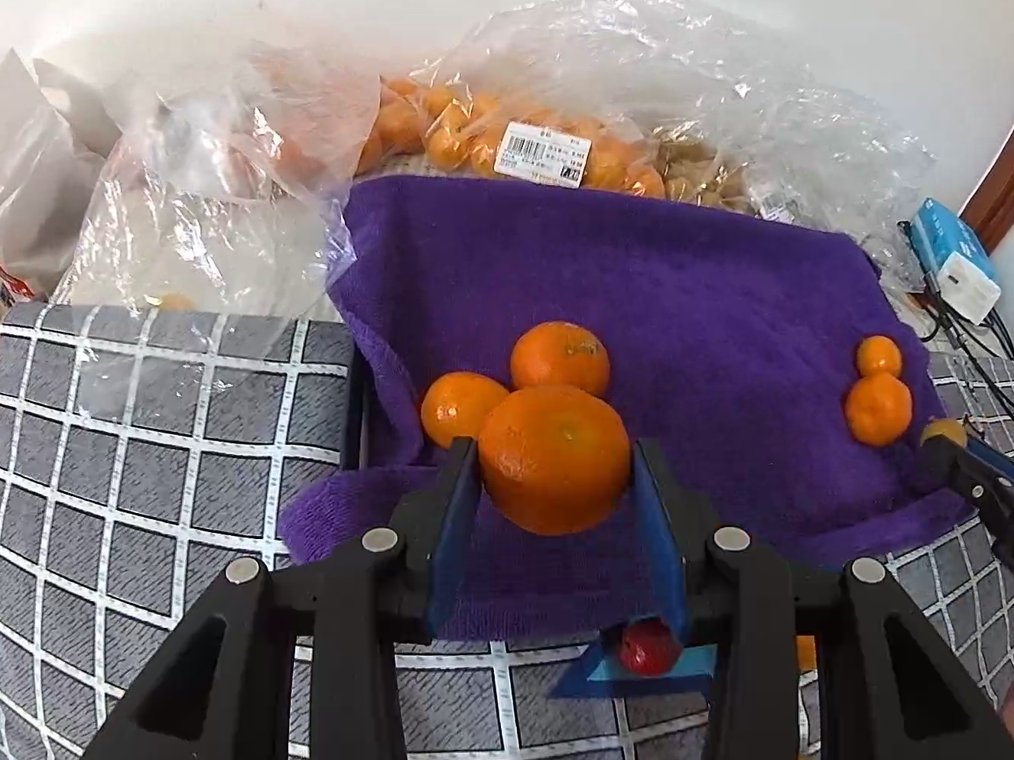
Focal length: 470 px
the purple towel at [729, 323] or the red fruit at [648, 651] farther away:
purple towel
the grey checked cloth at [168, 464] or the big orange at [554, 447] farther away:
grey checked cloth
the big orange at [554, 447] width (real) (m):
0.036
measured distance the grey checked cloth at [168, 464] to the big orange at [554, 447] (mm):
169
